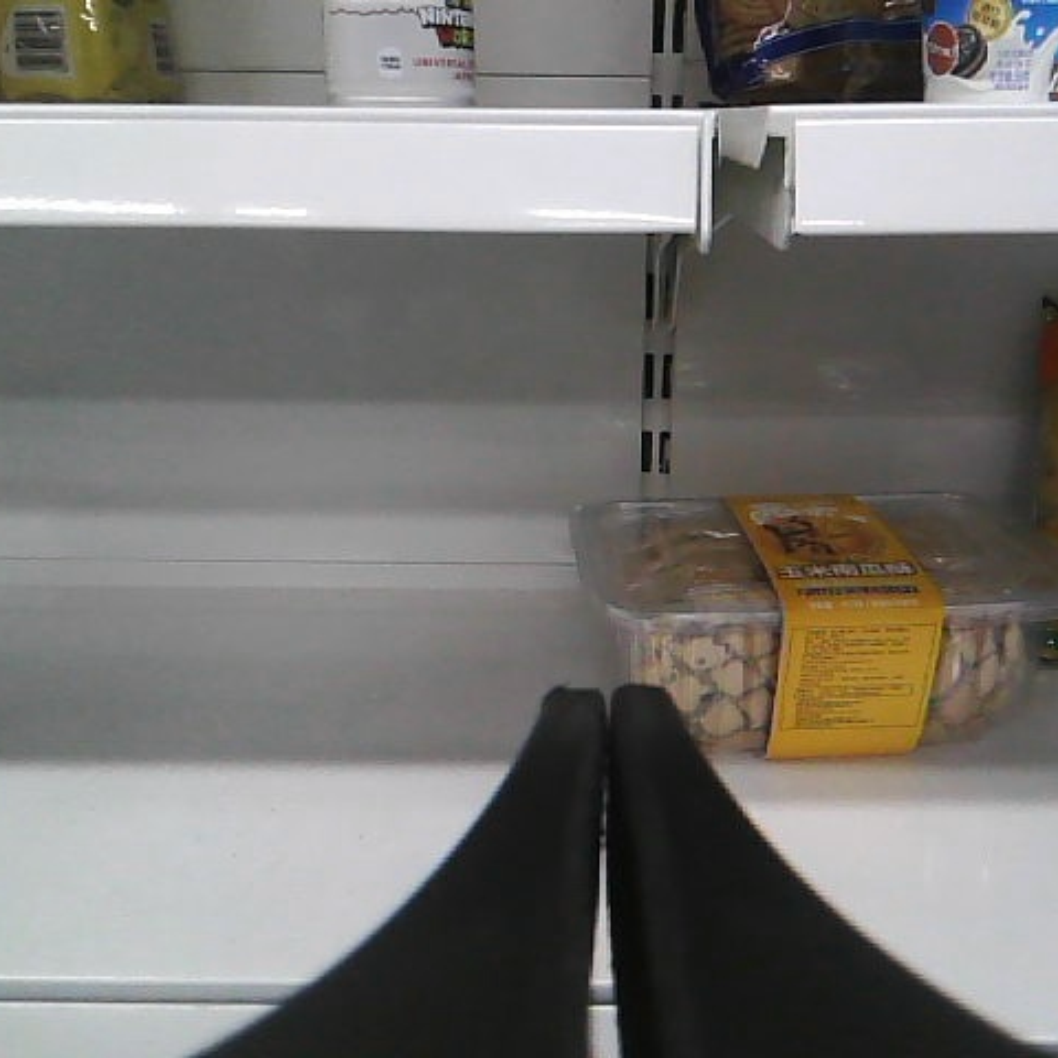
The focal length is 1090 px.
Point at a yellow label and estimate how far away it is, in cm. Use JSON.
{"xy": [862, 611], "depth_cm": 48.2}
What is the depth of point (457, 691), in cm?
58.9
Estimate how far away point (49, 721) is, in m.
0.562
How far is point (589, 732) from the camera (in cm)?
10.3
